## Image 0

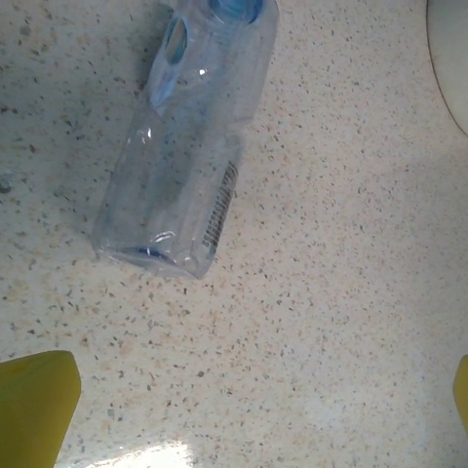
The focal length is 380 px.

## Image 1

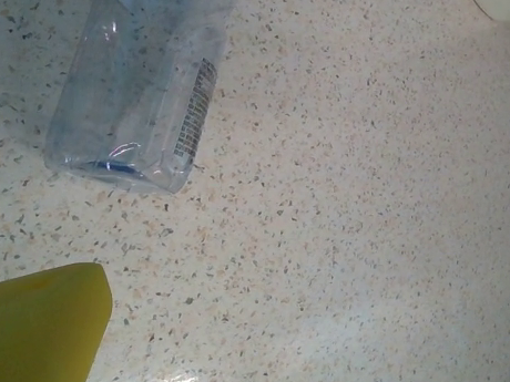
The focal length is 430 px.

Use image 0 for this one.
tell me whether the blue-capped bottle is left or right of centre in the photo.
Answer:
left
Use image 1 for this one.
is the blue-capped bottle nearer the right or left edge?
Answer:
left
